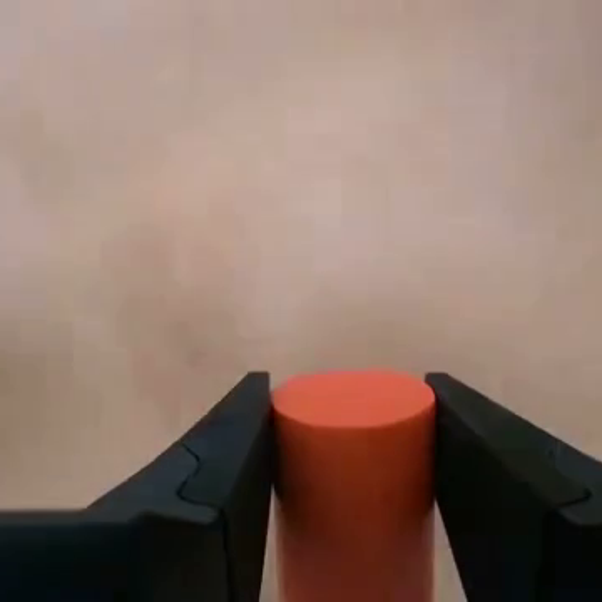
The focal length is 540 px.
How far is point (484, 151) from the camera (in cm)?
17.1
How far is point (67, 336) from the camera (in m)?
0.192
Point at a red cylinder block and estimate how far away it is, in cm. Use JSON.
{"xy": [357, 450], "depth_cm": 8.1}
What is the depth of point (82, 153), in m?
0.193
